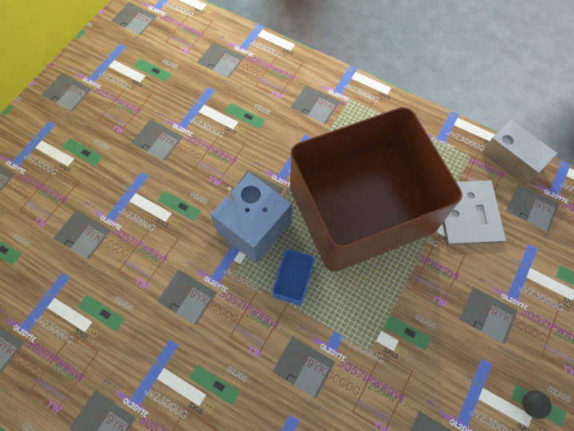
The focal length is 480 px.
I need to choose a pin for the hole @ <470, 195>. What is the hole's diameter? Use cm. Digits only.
1.4
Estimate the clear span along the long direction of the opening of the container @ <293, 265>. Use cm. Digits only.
7.7
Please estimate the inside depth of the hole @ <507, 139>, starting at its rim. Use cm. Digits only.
0.8
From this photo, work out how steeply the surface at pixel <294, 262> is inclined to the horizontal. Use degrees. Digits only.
1
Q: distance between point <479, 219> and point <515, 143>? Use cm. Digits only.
14.9
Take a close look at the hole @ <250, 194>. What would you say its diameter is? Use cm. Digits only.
3.2
